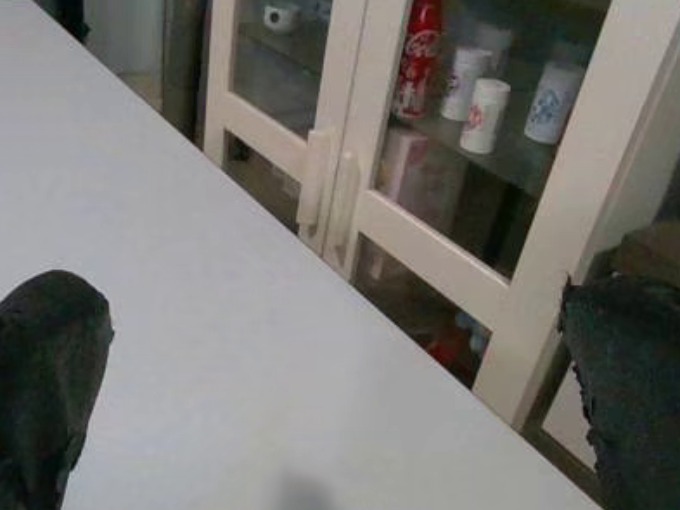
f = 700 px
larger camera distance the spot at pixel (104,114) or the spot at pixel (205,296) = spot at pixel (104,114)
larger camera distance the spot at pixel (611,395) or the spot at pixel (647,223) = spot at pixel (647,223)
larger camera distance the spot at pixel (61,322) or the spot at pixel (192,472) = spot at pixel (192,472)
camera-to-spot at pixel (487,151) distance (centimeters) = 80.5
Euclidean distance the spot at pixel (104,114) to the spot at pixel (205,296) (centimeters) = 21.4
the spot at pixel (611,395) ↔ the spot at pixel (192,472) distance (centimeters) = 17.2
